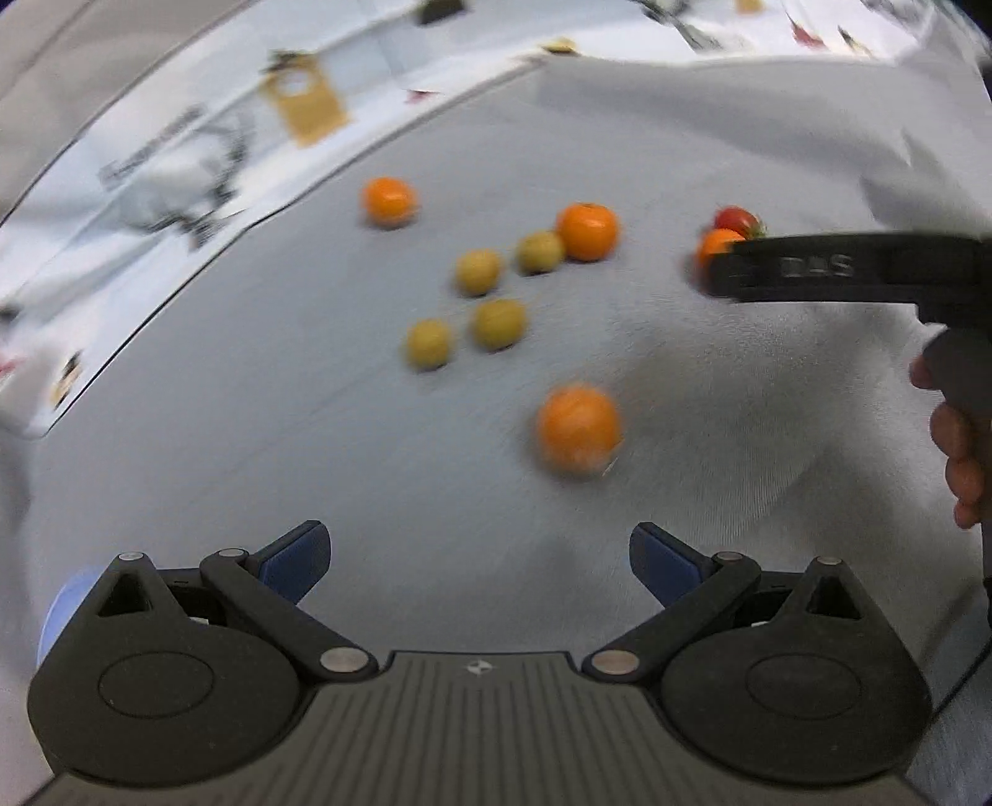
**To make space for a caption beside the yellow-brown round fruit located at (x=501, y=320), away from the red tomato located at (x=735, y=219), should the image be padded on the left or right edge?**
Left.

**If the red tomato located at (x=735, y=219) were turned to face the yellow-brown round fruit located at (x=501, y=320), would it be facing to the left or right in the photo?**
Left.

